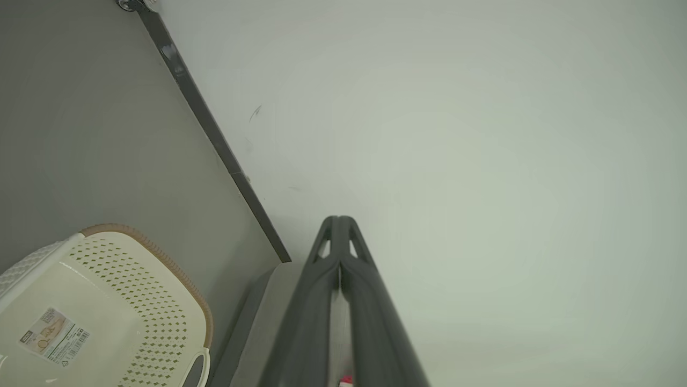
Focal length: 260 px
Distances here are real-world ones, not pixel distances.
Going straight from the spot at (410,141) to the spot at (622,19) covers 55.9 cm.
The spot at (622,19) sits 55.5 cm from the camera.
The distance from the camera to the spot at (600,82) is 62.6 cm.
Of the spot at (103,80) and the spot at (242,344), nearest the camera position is the spot at (103,80).
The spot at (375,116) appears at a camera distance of 72.5 cm.
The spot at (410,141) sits 75.0 cm from the camera.
